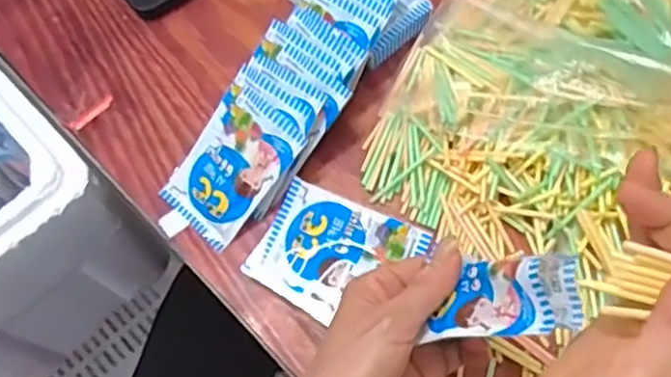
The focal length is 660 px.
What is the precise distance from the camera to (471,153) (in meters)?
0.469

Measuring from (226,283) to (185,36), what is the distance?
22.0cm

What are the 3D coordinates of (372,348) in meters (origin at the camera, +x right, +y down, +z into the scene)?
(0.019, 0.082, 0.332)

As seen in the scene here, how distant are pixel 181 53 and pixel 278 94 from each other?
4.74 inches

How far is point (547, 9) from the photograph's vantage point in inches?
18.71

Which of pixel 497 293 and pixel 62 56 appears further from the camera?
pixel 62 56

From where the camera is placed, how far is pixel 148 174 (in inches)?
20.18

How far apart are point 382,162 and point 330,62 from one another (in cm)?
8.3

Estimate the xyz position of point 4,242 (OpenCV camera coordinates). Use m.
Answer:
(-0.233, 0.039, 0.489)

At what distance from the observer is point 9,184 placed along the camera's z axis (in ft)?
1.788

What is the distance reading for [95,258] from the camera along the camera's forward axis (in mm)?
579

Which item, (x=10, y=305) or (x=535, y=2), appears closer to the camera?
(x=535, y=2)

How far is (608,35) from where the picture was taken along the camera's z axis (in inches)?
18.25

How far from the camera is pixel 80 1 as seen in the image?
1.923 ft

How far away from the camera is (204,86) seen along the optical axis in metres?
0.537

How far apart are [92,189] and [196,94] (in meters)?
0.107

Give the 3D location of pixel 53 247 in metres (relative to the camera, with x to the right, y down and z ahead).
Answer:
(-0.214, 0.045, 0.524)

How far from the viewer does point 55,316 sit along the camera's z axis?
59.8cm

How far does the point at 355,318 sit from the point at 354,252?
108 millimetres

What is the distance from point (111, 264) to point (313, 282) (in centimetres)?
24.0

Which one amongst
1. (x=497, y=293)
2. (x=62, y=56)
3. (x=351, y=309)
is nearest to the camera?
(x=497, y=293)

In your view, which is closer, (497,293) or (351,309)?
(497,293)

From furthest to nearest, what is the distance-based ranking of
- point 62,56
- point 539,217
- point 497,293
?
1. point 62,56
2. point 539,217
3. point 497,293
